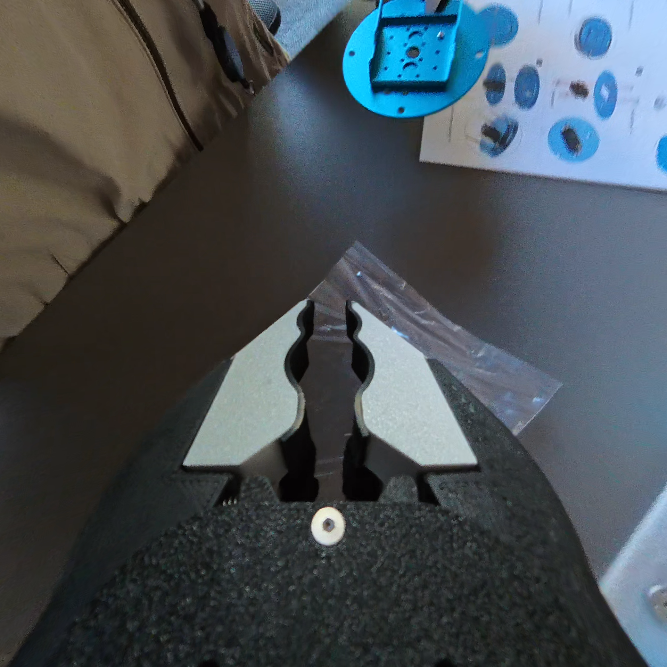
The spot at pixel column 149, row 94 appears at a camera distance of 0.19 m.
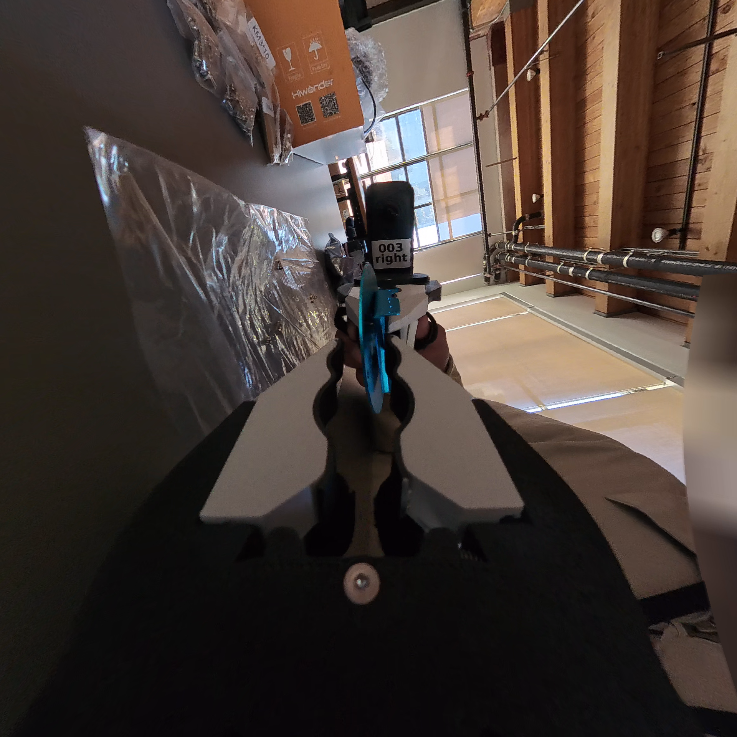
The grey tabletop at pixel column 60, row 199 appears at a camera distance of 0.08 m.
